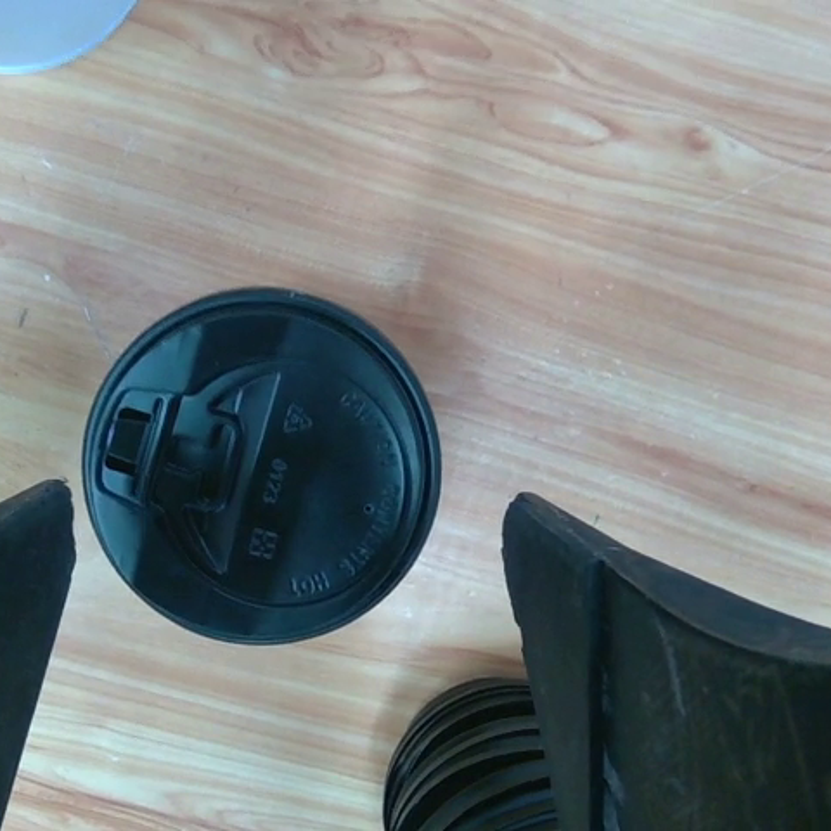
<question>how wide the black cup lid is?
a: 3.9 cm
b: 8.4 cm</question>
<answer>b: 8.4 cm</answer>
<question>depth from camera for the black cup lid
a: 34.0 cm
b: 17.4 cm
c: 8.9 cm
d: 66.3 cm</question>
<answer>b: 17.4 cm</answer>
